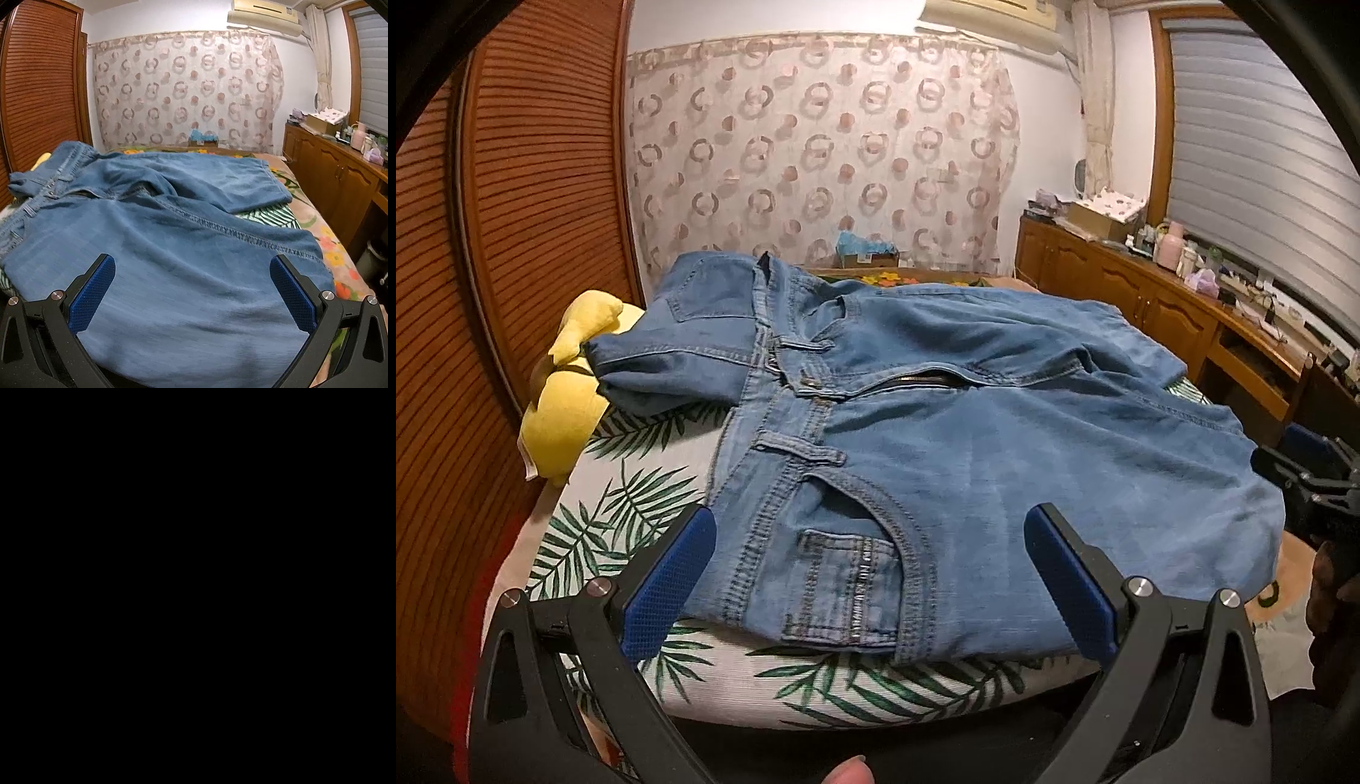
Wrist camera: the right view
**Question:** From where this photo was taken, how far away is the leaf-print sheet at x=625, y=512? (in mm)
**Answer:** I'd estimate 198 mm.

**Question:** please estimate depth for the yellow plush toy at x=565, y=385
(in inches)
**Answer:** Approximately 15.7 in.

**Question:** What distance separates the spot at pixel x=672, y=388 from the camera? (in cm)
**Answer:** That's 24.2 cm.

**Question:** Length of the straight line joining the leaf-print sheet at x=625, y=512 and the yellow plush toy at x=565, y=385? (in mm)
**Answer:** 354 mm

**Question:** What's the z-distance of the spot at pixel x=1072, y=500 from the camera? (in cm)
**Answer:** Roughly 20.0 cm from the viewpoint.

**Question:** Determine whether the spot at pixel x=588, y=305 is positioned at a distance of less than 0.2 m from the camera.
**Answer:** no

